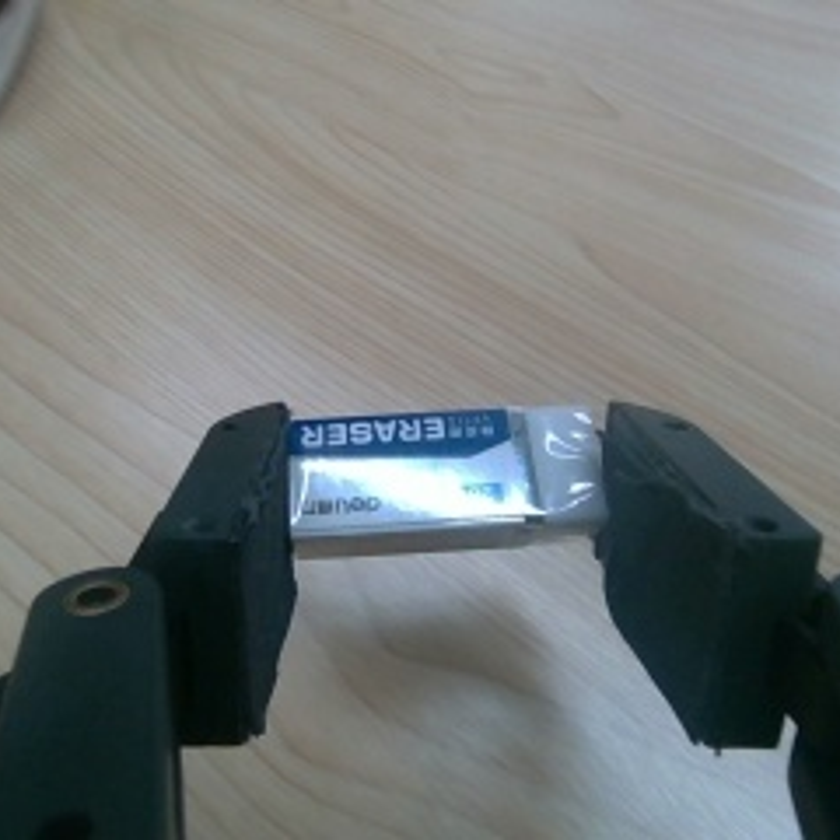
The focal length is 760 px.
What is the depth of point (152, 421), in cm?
17.1
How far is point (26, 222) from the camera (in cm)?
20.7
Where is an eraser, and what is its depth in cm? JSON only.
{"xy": [435, 477], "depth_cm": 9.0}
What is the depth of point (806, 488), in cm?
15.5
